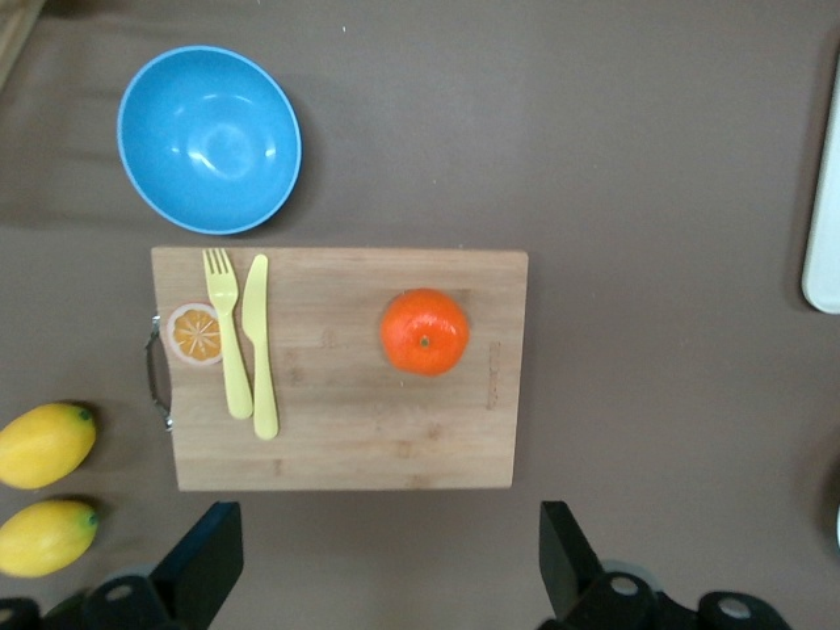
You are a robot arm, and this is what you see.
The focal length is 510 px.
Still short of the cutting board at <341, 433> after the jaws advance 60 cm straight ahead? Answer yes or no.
No
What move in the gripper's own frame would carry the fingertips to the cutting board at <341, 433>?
Move the gripper 6.9 cm to the left, 7.5 cm down and 31.9 cm forward.
